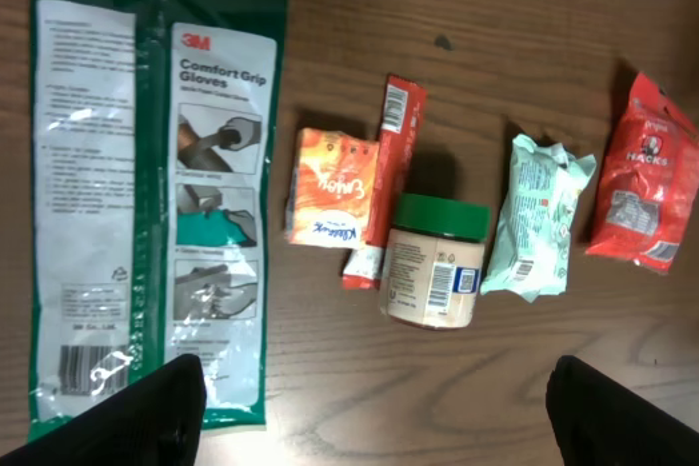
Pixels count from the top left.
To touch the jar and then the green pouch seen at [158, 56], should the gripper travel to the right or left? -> Left
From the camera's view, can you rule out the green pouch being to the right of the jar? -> Yes
